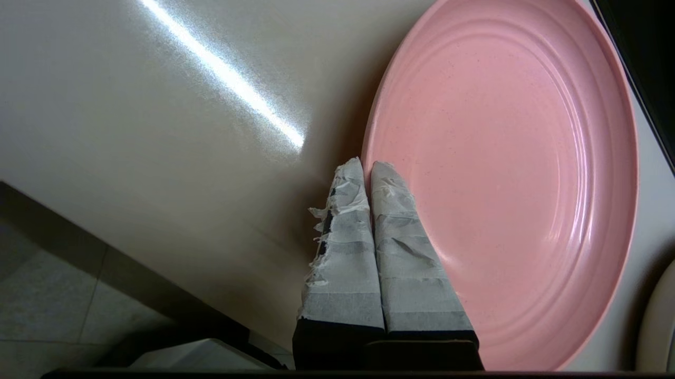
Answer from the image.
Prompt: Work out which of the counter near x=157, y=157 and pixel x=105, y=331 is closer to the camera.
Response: Looks like the counter near x=157, y=157.

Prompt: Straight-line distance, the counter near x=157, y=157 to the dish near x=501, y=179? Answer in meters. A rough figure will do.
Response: Around 0.17 m.

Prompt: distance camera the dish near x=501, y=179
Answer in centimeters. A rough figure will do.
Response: Approximately 19 cm.

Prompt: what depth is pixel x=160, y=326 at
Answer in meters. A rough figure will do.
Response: Close to 0.95 m.

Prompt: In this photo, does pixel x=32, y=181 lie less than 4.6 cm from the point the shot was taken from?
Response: no

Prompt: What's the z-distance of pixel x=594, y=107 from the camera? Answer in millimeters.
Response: Estimated at 207 mm.

